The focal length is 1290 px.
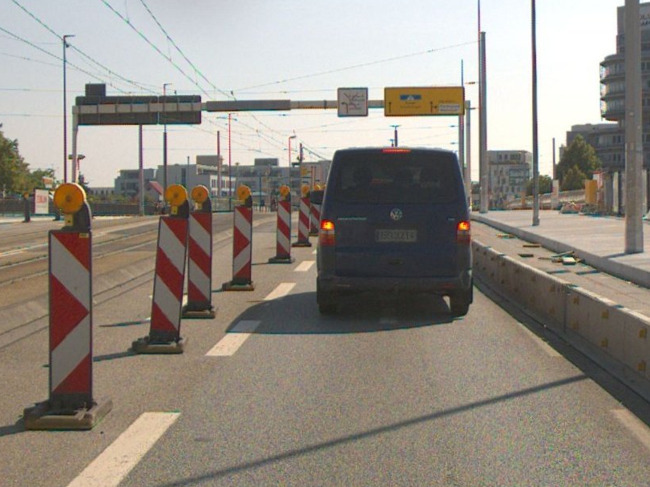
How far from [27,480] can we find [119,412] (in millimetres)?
2085

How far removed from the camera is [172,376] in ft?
34.8

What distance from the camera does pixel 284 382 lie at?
1029cm

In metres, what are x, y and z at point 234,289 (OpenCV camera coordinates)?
(-1.33, 0.65, 19.28)

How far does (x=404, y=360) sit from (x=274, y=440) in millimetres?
3672

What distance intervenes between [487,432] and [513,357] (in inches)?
147

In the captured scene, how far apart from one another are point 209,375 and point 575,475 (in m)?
4.38

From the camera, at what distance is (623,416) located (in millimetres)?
8674

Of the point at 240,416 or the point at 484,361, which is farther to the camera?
the point at 484,361

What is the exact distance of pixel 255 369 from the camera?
11031mm

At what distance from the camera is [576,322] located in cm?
1252

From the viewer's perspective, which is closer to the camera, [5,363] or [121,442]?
[121,442]

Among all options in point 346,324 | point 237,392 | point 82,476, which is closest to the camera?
point 82,476

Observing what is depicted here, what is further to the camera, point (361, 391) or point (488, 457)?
point (361, 391)

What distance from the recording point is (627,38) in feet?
87.2

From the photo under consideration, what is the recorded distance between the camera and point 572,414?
8678mm

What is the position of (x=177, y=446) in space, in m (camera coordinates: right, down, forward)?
(-0.87, 1.15, 7.82)

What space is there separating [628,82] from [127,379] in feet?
60.3

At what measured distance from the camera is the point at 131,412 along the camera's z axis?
8941mm

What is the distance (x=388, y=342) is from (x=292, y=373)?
2.32 meters

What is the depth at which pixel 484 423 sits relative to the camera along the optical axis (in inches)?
333

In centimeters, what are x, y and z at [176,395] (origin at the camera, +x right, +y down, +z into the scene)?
(-107, 105, 959)

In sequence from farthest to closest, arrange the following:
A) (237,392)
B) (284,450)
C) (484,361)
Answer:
(484,361) → (237,392) → (284,450)
